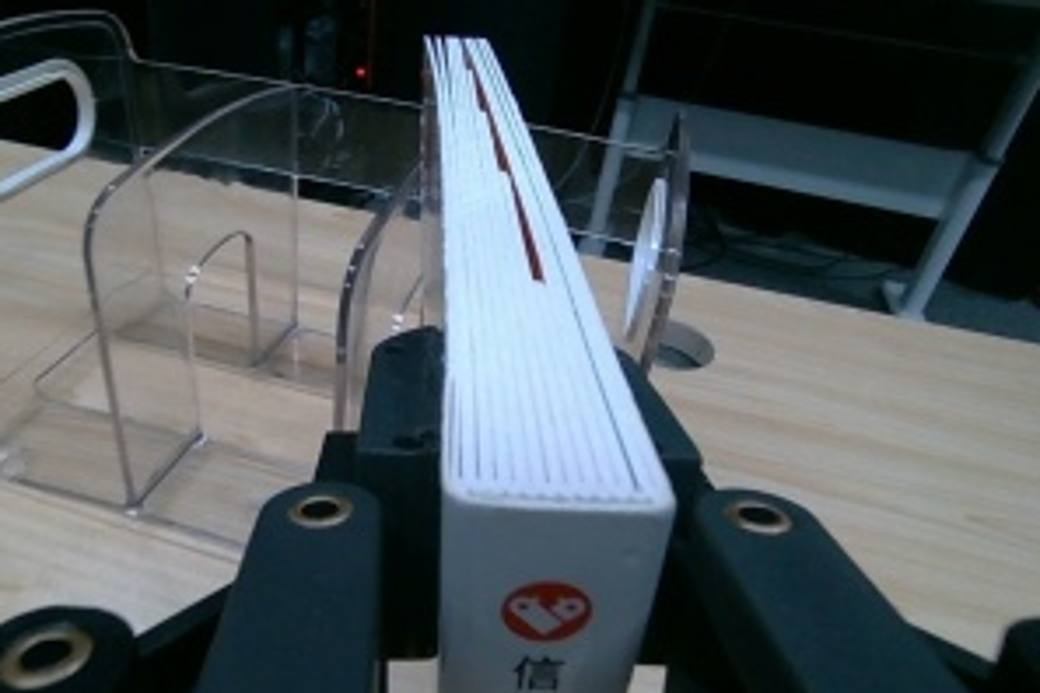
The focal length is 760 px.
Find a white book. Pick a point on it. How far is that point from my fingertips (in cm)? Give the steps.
Where the fingertips would meet: pixel (493, 415), depth ~ 11.2 cm
White book: pixel (516, 302), depth ~ 9.2 cm
Forward = object depth - fingertip depth = 9.2 - 11.2 = -2.0 cm
Right of the fingertips ~ 0.1 cm
Down from the fingertips ~ -1.5 cm
Total distance = sqrt(forward**2 + right**2 + down**2) = sqrt((-2.0)**2 + 0.1**2 + (-1.5)**2) = 2.5 cm
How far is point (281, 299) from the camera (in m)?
0.360
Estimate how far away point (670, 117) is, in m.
1.665
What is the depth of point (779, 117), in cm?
166.5
